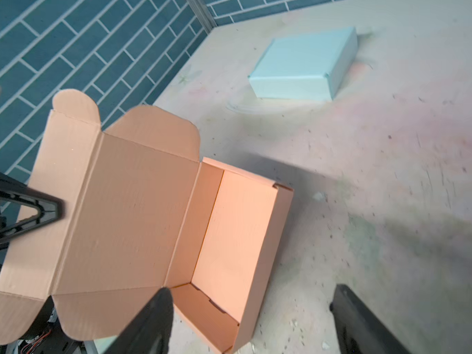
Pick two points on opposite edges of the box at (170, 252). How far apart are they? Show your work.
Real size ≈ 19.1 cm
Edges: (59, 220), (267, 280)
Size in the image = √((267 − 59)² + (280 − 220)²) = 216 px
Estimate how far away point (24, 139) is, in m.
0.549
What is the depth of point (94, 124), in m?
0.195
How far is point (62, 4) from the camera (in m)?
0.542
